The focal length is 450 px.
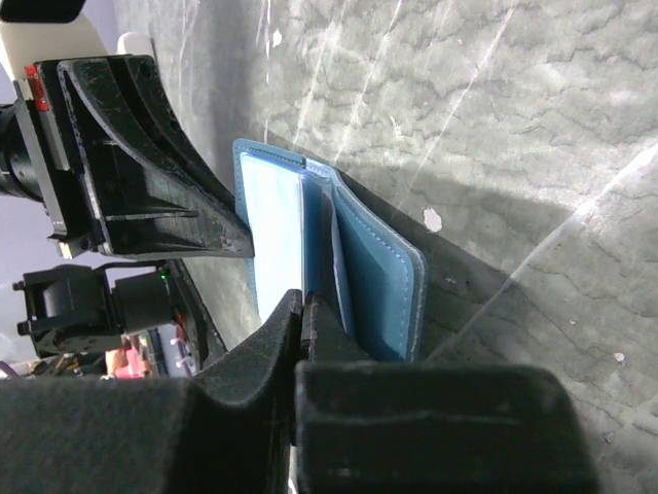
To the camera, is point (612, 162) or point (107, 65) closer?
point (612, 162)

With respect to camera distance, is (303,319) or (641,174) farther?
(303,319)

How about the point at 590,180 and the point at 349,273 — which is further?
the point at 349,273

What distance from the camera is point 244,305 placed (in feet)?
1.01

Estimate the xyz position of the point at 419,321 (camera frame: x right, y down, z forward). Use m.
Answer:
(0.027, 0.022, 0.132)

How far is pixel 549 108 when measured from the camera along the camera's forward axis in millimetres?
88

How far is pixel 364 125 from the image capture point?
14.3 cm

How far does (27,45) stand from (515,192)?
0.765 feet

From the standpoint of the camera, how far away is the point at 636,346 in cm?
8.3

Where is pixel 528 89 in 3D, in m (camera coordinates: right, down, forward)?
(0.041, -0.032, 0.091)

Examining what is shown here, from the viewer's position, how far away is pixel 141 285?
18.77 inches

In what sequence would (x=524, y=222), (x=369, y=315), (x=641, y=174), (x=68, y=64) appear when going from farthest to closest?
1. (x=68, y=64)
2. (x=369, y=315)
3. (x=524, y=222)
4. (x=641, y=174)

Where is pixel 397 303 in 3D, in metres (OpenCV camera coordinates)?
(0.020, 0.017, 0.133)

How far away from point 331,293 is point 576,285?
0.302ft

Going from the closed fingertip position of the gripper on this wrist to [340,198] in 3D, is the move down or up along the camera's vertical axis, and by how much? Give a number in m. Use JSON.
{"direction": "up", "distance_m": 0.035}

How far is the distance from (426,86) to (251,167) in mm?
106

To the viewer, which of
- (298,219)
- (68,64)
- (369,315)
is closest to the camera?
(369,315)

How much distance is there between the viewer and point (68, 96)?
208 millimetres

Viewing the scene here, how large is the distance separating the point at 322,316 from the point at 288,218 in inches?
2.95

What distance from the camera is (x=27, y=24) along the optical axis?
0.21m

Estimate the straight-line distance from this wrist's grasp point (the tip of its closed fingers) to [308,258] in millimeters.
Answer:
25

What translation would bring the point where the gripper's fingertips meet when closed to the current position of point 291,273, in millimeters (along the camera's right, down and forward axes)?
(-9, -7, 44)

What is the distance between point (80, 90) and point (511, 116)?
0.634ft

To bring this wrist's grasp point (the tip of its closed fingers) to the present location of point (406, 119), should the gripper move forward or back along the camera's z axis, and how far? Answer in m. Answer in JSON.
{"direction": "back", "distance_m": 0.024}

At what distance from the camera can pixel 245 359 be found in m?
0.09

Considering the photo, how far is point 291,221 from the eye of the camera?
0.18 metres

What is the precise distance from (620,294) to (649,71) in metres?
0.04
